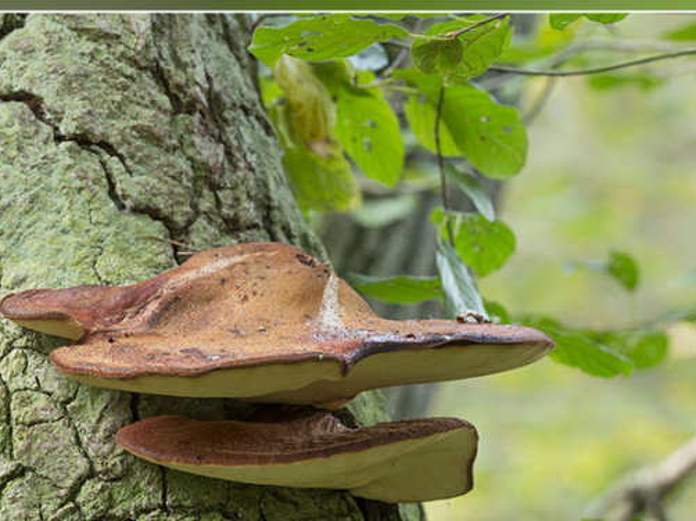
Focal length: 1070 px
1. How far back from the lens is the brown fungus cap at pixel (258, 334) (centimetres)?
43.9 centimeters.
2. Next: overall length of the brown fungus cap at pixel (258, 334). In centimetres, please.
23.0 centimeters.
